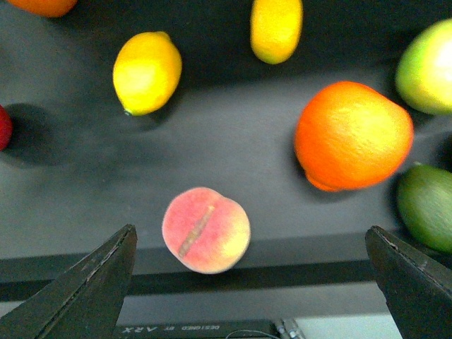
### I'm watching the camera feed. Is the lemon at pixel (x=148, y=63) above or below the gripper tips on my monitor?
above

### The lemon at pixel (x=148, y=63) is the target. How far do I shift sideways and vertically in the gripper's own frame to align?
8.8 cm to the left, 2.3 cm up

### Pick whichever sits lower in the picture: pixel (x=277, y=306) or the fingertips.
pixel (x=277, y=306)

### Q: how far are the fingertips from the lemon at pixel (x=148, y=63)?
roughly 24.6 cm

